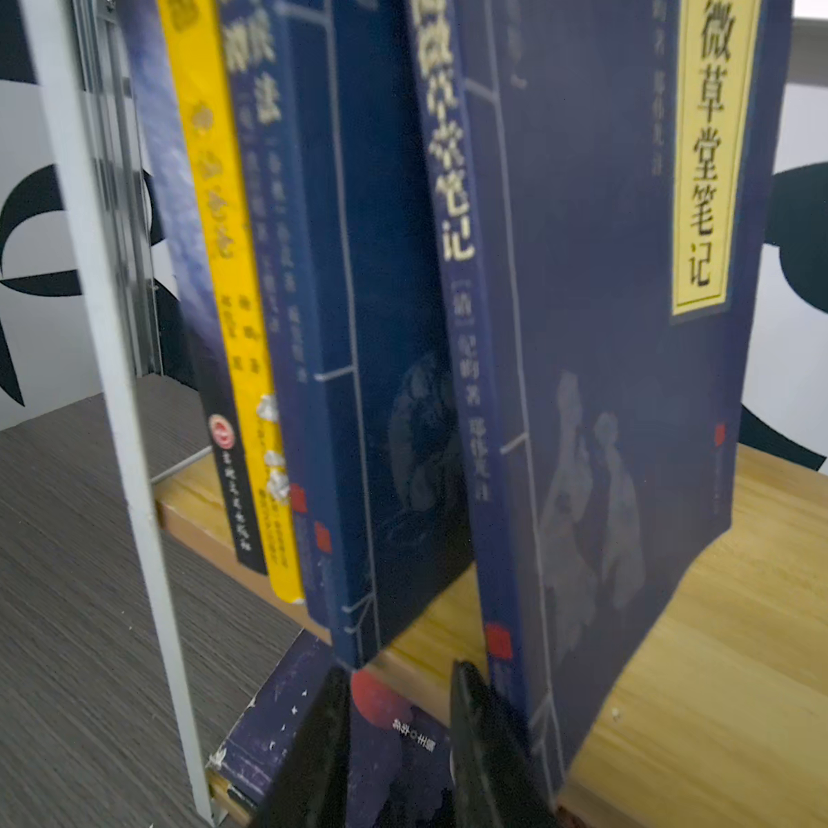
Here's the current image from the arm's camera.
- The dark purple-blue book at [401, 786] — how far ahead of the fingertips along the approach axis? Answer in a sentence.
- Ignoring sideways offset, the dark purple-blue book at [401, 786] is ahead of the fingertips along the gripper's pointing direction by 1.9 in.
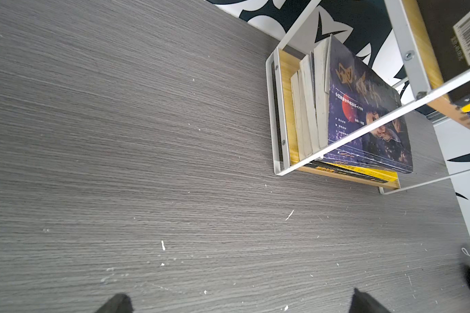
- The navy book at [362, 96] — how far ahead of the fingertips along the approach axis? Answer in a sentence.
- Ignoring sideways offset, the navy book at [362, 96] is ahead of the fingertips along the gripper's pointing direction by 11.5 in.
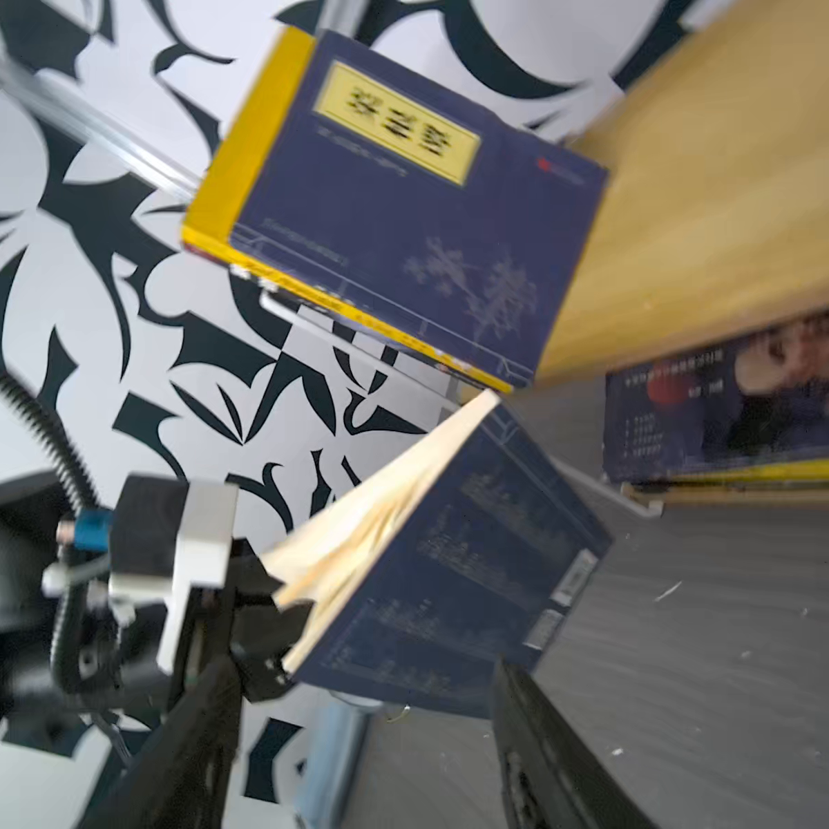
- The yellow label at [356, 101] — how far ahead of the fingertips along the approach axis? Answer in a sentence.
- Ignoring sideways offset, the yellow label at [356, 101] is ahead of the fingertips along the gripper's pointing direction by 9.5 in.
